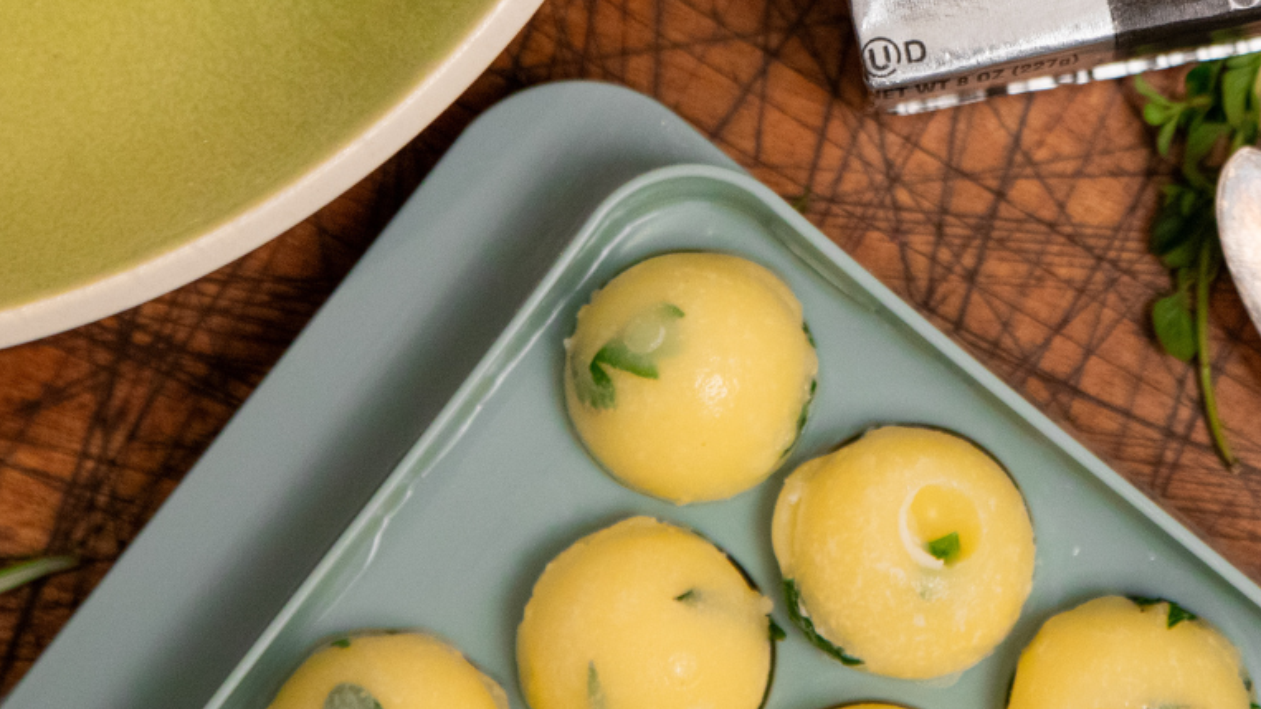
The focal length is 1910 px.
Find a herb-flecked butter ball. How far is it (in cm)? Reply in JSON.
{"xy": [904, 551], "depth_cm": 18.4}
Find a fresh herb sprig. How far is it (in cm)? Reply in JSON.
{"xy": [1192, 195], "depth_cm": 19.8}
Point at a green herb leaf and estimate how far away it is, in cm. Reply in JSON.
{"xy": [627, 356], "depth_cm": 18.4}
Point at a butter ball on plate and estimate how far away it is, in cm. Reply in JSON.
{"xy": [645, 651], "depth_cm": 18.3}
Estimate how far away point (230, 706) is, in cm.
18.9
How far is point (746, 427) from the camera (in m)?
0.185
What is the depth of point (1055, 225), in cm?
20.2
